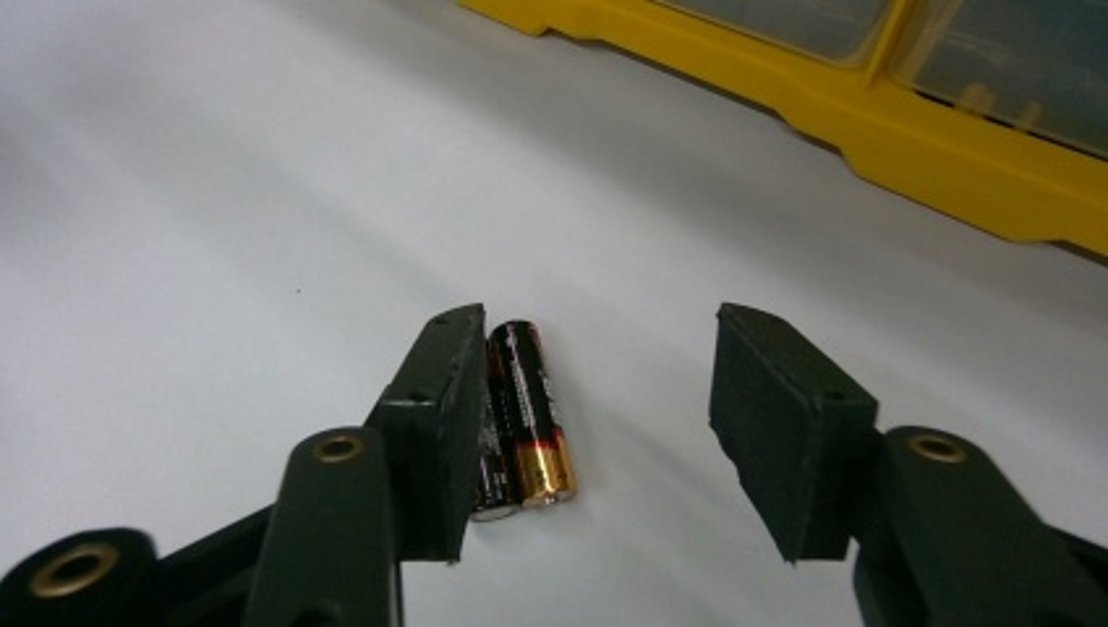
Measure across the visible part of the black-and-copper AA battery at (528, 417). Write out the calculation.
True span ≈ 4.8 cm
Edges: (504, 326), (551, 503)
Apparent span = √((551 − 504)² + (503 − 326)²) = 183 px
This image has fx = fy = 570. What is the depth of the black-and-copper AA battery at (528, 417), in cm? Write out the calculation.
Depth = focal length × true span / apparent span = 570 × 4.8 / 183 = 15.0 cm
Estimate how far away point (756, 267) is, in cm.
17.3
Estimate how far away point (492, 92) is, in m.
0.23
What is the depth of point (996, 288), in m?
0.16
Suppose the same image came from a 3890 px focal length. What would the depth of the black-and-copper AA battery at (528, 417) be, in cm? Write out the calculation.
Depth = focal length × true span / apparent span = 3890 × 4.8 / 183 = 102.0 cm
